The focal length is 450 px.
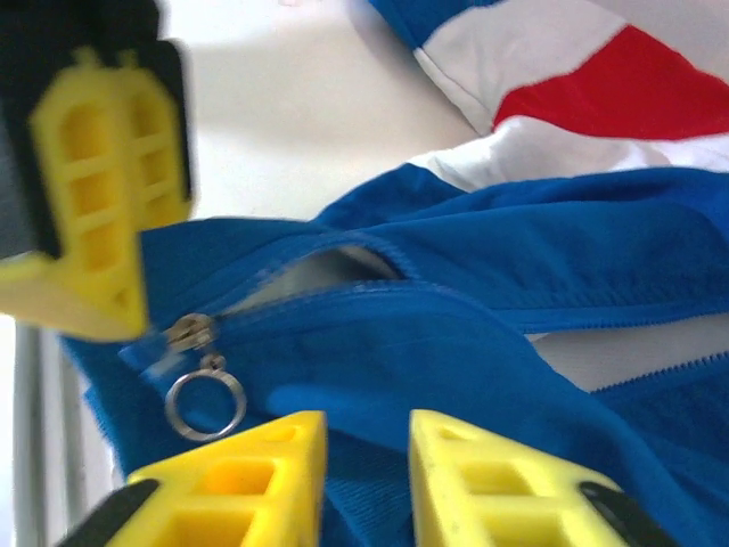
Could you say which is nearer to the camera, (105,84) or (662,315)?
(105,84)

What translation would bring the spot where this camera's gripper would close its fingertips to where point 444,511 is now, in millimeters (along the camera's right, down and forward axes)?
(10, -2, -34)

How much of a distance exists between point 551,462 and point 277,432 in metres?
0.046

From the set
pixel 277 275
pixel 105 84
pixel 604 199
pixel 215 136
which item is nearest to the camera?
pixel 105 84

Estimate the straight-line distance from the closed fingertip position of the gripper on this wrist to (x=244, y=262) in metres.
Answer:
0.053

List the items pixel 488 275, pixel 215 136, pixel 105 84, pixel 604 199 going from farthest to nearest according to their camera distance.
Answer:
pixel 215 136 > pixel 604 199 > pixel 488 275 > pixel 105 84

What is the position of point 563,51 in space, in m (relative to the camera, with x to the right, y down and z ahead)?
(0.143, -0.158, 0.316)

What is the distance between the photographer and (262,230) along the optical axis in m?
0.117

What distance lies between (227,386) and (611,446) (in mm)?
117

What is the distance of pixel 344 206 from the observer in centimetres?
25.3

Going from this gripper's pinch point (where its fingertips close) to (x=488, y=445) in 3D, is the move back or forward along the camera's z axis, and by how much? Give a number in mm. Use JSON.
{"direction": "back", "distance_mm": 20}

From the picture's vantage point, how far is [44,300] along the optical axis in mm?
92

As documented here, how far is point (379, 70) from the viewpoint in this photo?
317 mm

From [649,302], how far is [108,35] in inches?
9.13

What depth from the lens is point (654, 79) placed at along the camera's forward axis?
0.308 meters

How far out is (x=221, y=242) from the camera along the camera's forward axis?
11.4cm

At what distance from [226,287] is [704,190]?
247mm

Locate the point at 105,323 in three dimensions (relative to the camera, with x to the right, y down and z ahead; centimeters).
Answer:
(-6.1, 1.2, 10.5)

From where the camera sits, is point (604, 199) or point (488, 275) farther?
point (604, 199)

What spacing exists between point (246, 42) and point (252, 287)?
275mm

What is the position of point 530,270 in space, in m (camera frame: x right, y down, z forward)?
(0.074, -0.001, 0.196)

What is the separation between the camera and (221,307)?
116mm

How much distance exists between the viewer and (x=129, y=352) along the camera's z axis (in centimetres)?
12.0

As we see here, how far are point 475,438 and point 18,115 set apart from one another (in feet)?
0.317

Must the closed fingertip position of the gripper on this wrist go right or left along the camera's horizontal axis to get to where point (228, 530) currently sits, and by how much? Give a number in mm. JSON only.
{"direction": "left", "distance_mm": 19}

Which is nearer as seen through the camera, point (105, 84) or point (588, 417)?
point (105, 84)

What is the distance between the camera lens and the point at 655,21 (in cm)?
35.2
